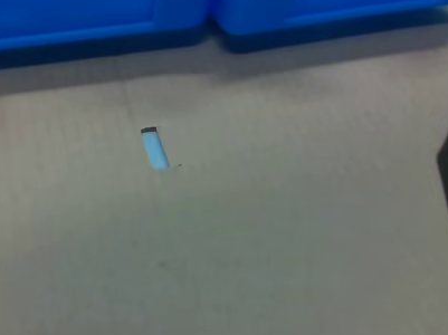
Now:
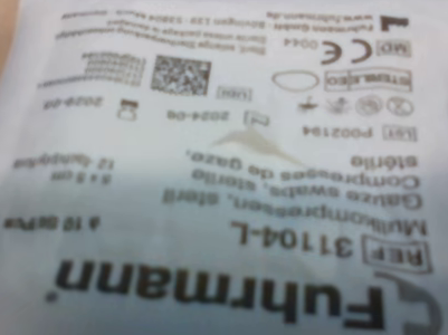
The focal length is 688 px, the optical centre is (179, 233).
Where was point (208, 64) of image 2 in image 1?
out of view
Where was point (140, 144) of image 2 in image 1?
out of view
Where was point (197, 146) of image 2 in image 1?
out of view
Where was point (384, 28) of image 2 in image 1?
out of view
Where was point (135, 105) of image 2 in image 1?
out of view
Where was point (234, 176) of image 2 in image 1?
out of view
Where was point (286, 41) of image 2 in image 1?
out of view
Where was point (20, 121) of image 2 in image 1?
out of view
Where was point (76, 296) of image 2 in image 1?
out of view
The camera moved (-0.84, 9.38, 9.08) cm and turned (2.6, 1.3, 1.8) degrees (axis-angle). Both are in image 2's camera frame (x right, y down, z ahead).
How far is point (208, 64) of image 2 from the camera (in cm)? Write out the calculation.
In image 1: out of view, so can't triangulate
Depth by eye ~ 10.2 cm
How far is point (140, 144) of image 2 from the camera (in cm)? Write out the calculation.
In image 1: out of view, so can't triangulate
Depth by eye ~ 9.0 cm
